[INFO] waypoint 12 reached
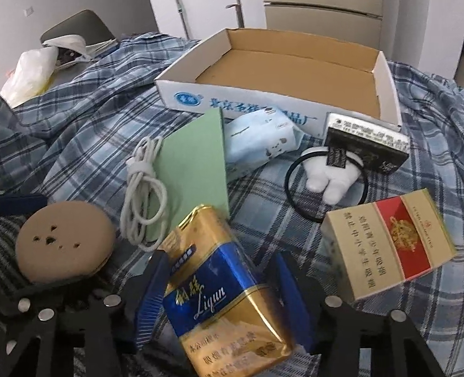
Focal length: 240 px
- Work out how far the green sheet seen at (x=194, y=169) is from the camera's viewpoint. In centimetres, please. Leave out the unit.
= 15.9
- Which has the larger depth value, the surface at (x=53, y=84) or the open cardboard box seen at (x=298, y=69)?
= surface at (x=53, y=84)
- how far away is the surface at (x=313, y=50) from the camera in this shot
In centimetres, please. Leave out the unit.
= 28.8
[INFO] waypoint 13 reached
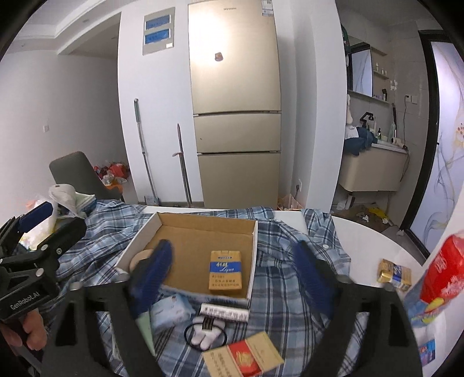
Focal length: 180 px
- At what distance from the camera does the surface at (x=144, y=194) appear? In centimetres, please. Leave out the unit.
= 188.4
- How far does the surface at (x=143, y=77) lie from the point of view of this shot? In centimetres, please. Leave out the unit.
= 128.3
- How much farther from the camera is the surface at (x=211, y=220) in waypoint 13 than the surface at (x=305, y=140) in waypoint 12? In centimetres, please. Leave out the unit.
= 18.6
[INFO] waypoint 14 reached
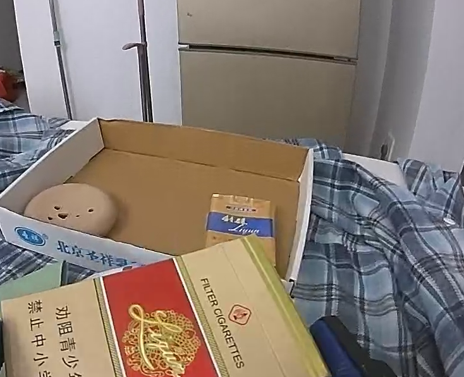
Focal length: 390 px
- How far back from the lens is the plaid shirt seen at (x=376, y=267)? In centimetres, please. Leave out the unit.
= 30.0
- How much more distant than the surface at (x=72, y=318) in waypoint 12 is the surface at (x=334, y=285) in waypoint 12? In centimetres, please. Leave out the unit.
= 6.6
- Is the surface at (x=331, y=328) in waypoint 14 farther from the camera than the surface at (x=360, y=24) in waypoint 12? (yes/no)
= No
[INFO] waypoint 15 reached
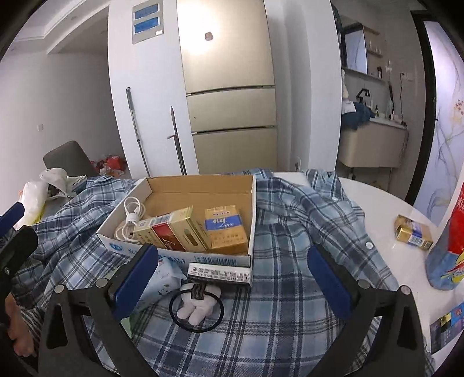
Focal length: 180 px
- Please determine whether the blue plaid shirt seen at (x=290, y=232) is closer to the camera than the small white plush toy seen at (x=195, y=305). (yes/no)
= No
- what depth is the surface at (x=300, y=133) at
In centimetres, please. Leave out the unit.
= 129.8
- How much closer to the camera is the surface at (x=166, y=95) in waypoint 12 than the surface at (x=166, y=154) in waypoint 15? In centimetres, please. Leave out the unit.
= 142.2
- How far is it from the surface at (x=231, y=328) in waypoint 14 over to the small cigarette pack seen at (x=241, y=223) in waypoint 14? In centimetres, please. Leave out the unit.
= 20.7
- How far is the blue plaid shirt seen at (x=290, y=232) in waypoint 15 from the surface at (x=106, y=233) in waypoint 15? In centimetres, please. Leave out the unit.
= 30.0
